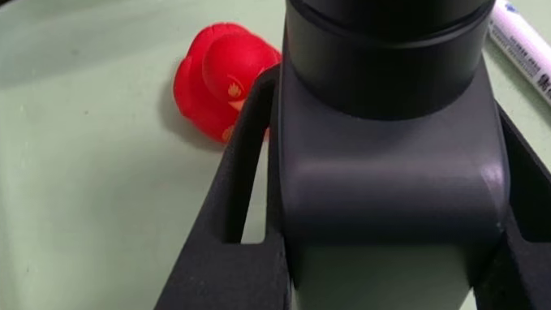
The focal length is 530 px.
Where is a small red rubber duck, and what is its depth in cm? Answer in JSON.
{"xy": [230, 57], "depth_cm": 18.1}
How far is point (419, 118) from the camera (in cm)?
8.2
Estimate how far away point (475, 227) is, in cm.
7.7
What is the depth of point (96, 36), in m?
0.23
